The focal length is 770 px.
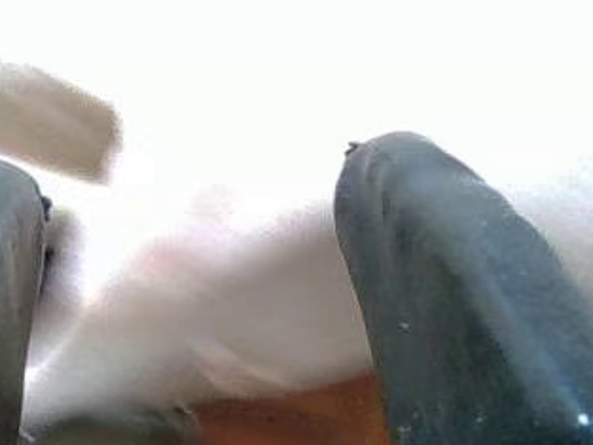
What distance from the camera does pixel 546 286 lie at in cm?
6.7

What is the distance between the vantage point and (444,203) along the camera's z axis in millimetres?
76

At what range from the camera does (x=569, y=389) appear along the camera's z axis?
59mm

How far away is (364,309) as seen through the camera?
9.3cm

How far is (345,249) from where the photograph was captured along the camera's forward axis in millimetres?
99

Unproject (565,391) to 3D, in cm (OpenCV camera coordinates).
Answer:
(2.0, 1.3, 5.8)

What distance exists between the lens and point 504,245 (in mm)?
71

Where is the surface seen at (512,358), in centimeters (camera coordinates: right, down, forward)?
(1.7, 1.1, 6.1)

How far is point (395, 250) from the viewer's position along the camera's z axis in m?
0.081

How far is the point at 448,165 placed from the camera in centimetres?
8.5

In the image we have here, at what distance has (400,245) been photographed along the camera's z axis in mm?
79
